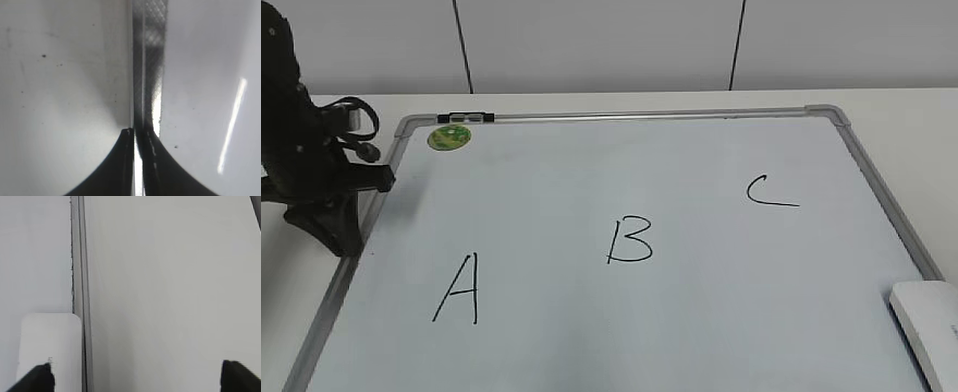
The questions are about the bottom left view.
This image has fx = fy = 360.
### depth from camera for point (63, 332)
~37.7cm

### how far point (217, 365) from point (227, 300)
~8.8cm

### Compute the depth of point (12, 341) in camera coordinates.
~37.9cm

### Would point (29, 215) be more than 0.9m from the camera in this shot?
No

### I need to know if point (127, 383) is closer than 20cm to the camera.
No

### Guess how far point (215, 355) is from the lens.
~40.3cm

